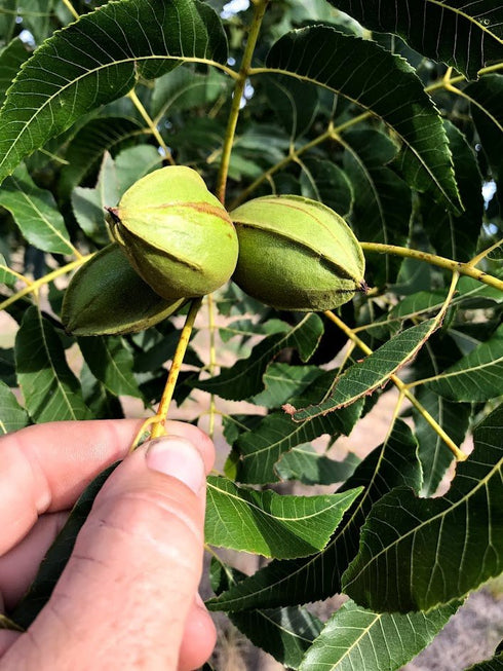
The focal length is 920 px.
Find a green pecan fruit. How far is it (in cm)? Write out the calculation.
Position in the image: (297, 254)
Edges: (231, 217), (365, 290)
Apparent size = √((365 − 231)² + (290 − 217)²) = 153 px
Physical size ≈ 4.4 cm
Depth = focal length × physical size / apparent size = 920 × 4.4 / 153 = 26.5 cm
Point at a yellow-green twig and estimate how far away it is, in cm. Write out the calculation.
Position in the image: (398, 381)
Edges: (331, 311), (458, 459)
Apparent size = √((458 − 331)² + (459 − 311)²) = 195 px
Physical size ≈ 6.5 cm
Depth = focal length × physical size / apparent size = 920 × 6.5 / 195 = 30.7 cm
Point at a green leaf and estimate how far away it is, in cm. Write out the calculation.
Position in the image: (344, 539)
Edges: (241, 609), (416, 443)
Apparent size = √((416 − 241)² + (609 − 443)²) = 241 px
Physical size ≈ 7.4 cm
Depth = focal length × physical size / apparent size = 920 × 7.4 / 241 = 28.2 cm
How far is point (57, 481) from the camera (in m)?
0.292
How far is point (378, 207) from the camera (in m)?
0.330
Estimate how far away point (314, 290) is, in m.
0.265
